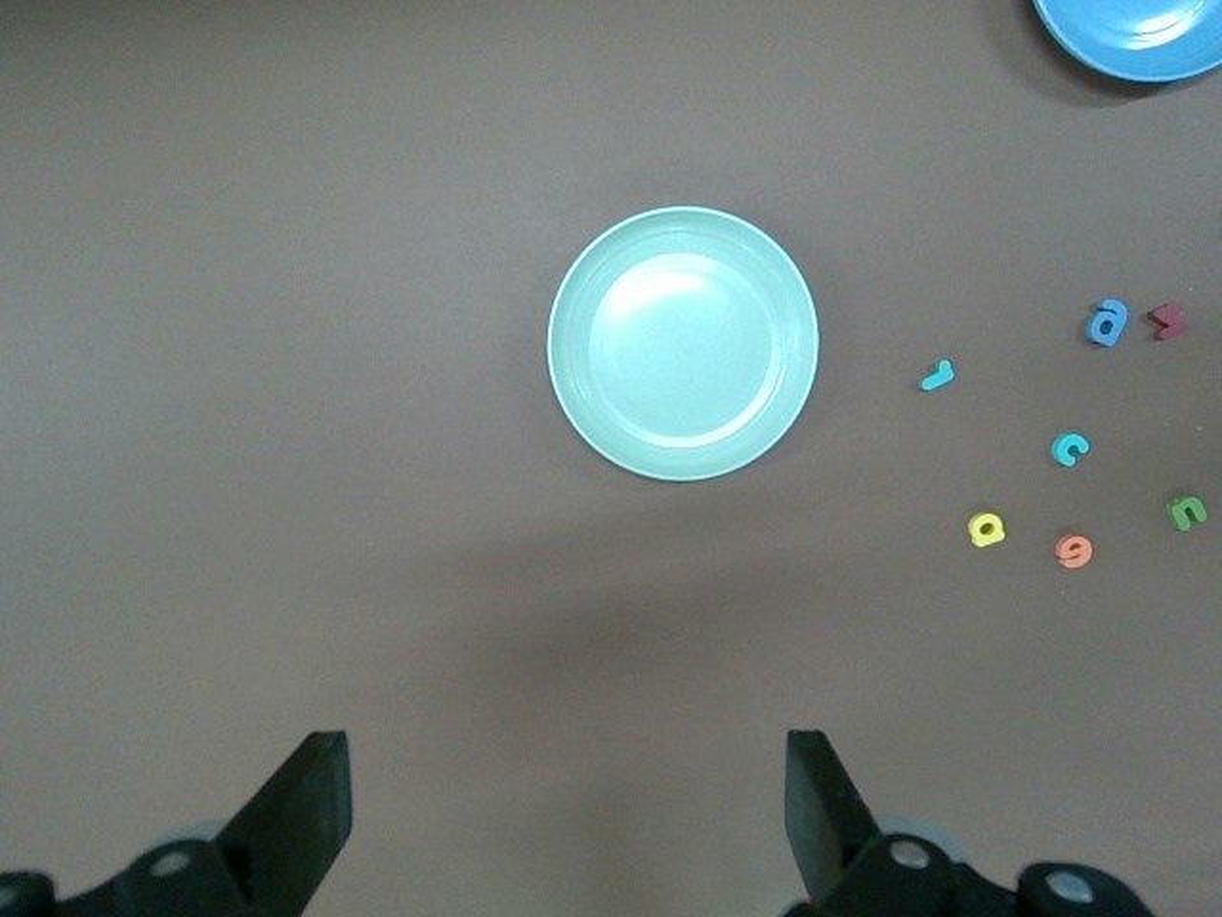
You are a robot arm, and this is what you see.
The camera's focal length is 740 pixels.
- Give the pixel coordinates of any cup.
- I can't find the cup in this picture.
